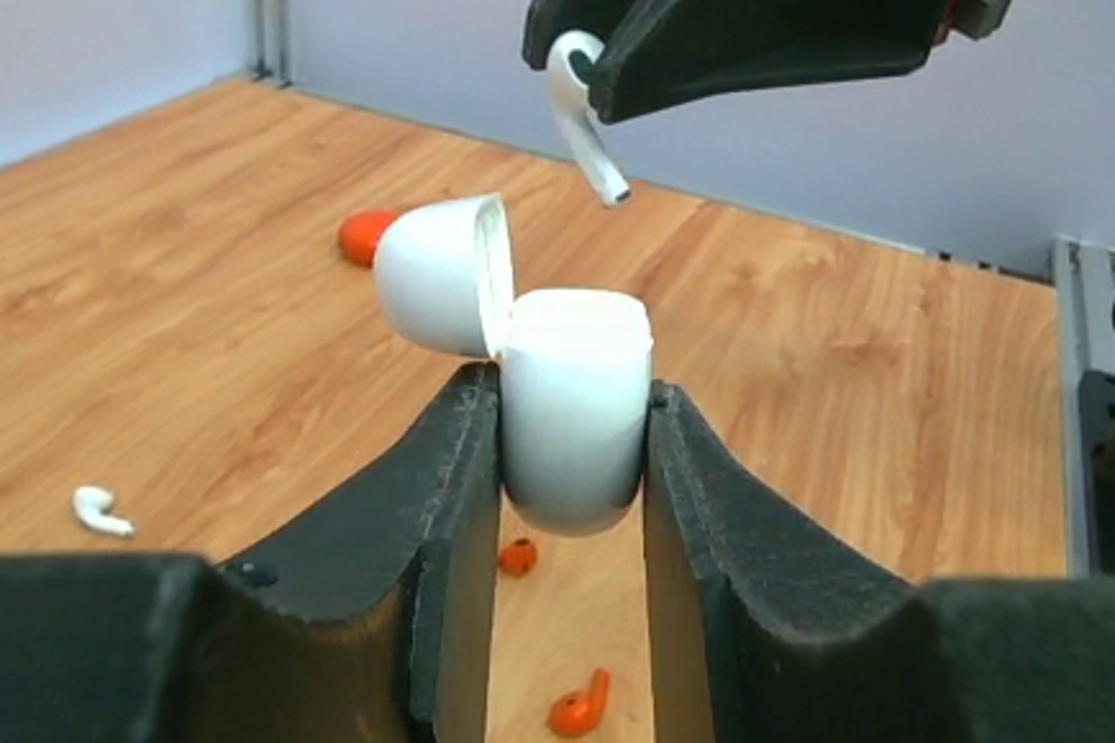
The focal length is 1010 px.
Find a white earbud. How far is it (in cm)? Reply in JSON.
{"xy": [575, 49], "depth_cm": 17.5}
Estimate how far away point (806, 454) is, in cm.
51.1
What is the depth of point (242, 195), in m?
0.700
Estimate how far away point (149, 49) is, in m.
0.844
